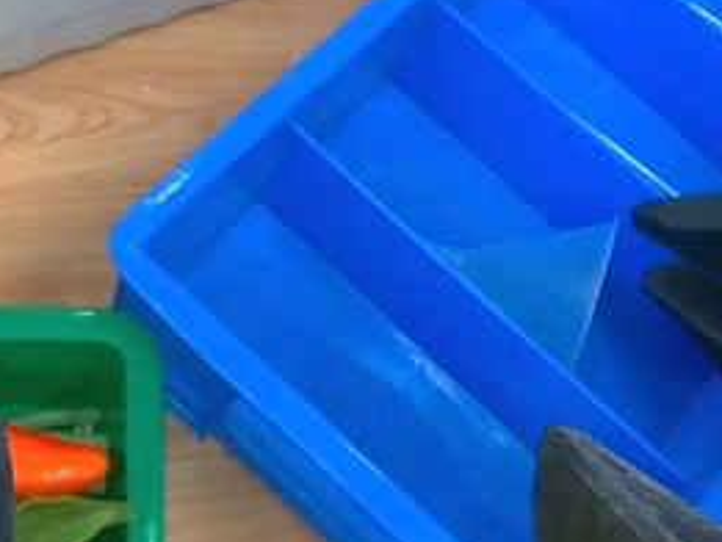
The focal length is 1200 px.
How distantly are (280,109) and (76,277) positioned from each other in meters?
0.107

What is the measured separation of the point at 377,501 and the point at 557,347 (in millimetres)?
115

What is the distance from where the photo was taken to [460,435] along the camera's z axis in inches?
17.56

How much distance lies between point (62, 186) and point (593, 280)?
0.650ft

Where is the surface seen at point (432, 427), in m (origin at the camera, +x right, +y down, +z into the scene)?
(0.026, 0.058, 0.444)

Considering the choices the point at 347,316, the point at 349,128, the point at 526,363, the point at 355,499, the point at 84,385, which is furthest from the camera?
the point at 349,128

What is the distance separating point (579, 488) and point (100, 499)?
10.20 inches

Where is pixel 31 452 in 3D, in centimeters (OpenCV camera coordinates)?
(-9.6, 5.3, 33.9)

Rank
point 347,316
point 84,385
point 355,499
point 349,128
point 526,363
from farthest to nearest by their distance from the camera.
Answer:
point 349,128
point 347,316
point 526,363
point 84,385
point 355,499

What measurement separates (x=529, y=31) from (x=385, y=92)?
0.079m

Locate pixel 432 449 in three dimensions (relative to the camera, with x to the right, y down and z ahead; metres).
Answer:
(0.026, 0.066, 0.441)

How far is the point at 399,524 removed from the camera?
0.344 metres

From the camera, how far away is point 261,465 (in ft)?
1.247

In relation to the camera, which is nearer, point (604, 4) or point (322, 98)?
point (322, 98)

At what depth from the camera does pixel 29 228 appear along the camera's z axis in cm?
43.6

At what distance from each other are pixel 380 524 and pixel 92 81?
0.223 meters

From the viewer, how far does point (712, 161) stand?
0.527m

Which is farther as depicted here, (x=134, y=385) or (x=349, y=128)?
(x=349, y=128)

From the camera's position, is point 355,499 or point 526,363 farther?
point 526,363

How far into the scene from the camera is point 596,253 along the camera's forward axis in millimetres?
432

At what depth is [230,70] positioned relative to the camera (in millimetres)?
488

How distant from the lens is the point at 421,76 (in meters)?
0.483

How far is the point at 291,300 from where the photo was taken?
447mm
